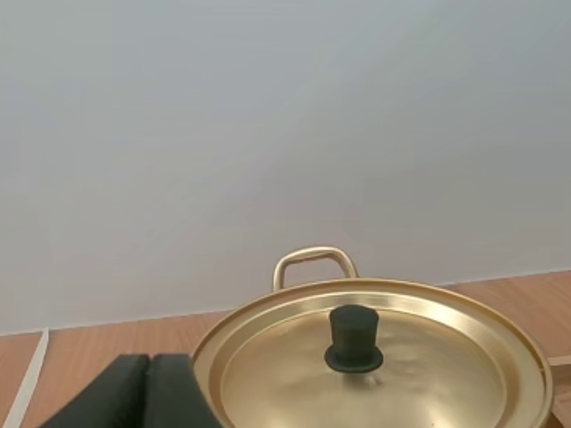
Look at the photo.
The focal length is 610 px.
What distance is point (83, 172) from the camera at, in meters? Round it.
0.45
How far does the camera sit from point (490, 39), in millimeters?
459
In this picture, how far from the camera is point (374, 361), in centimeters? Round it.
29
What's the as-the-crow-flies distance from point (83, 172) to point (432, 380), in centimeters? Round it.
30
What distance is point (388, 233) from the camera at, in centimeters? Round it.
50
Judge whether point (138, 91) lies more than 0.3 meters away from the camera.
Yes
